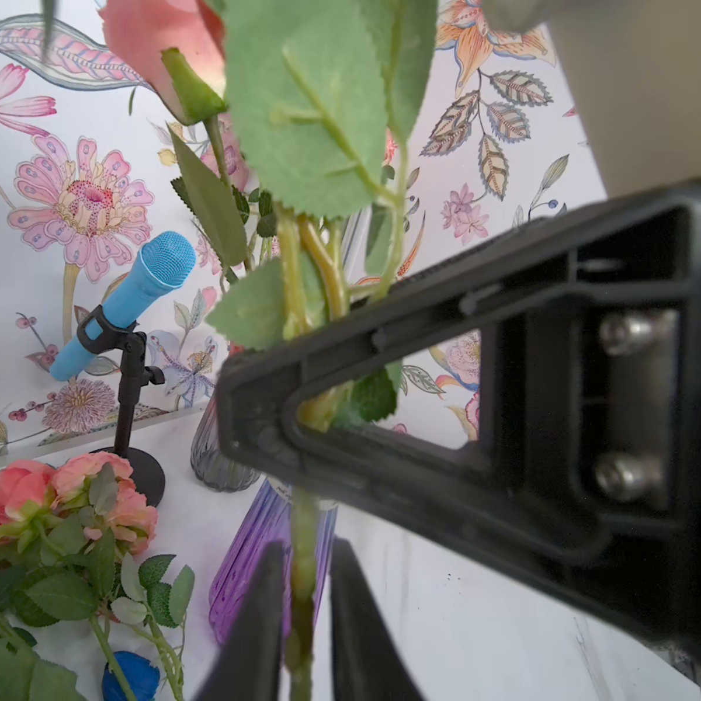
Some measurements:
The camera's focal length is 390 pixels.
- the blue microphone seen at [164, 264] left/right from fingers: Left by 5 inches
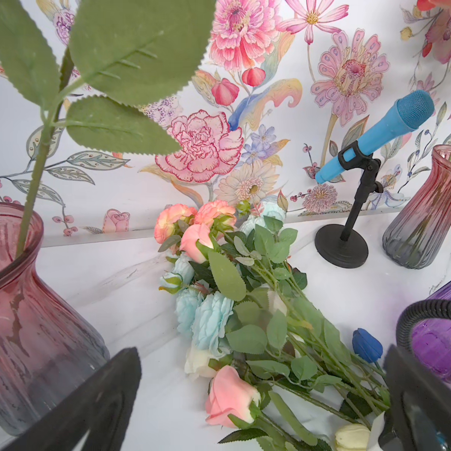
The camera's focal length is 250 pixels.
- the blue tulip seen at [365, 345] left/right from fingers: Right by 6 inches
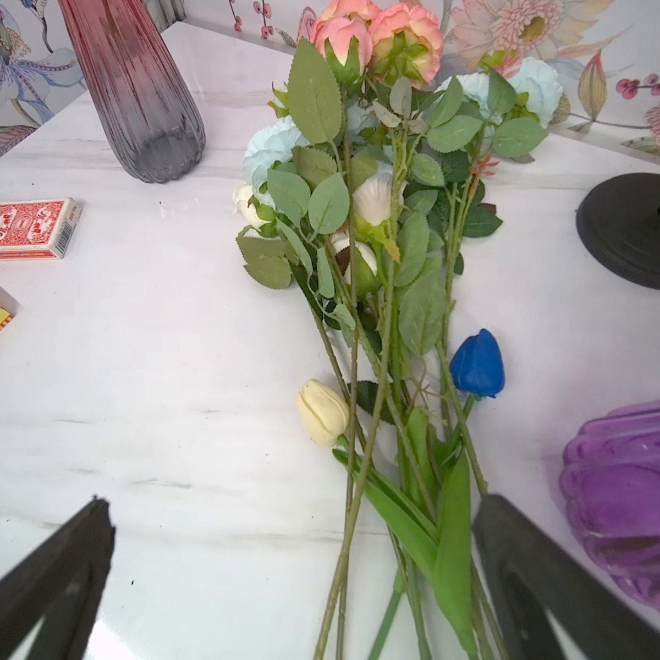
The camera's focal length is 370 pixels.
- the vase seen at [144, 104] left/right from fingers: Left by 6 inches
